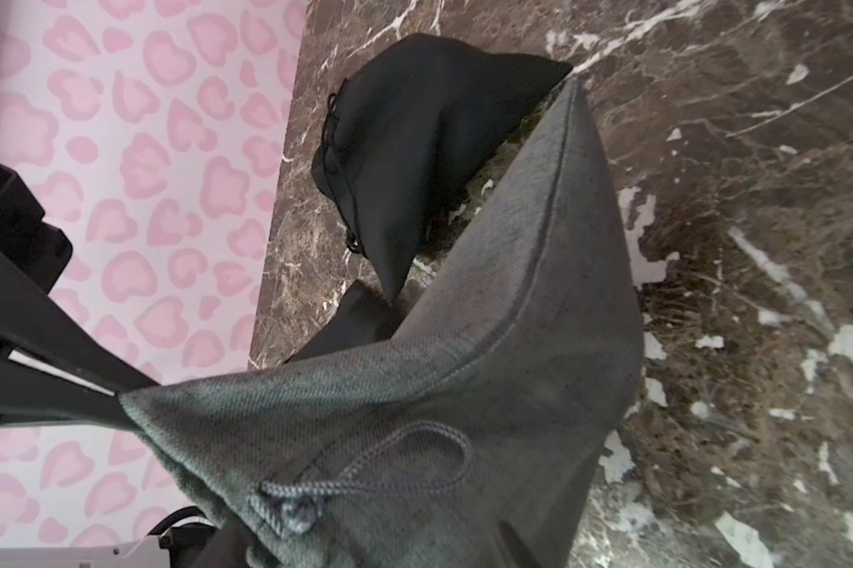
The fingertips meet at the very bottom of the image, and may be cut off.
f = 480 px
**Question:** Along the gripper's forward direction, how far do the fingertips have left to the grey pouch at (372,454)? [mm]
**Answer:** 44 mm

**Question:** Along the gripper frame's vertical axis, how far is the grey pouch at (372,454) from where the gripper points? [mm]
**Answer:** down by 23 mm

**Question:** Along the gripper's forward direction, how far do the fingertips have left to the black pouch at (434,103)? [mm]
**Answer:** 266 mm

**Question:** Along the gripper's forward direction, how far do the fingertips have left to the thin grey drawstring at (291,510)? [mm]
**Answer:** 30 mm

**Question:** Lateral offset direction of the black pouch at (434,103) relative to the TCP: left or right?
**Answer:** right

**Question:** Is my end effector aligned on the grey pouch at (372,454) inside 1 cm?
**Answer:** no

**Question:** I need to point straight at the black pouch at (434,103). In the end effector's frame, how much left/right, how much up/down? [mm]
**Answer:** right by 45 mm; up by 40 mm

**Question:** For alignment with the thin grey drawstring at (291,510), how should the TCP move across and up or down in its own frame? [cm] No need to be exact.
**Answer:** left by 2 cm; down by 3 cm

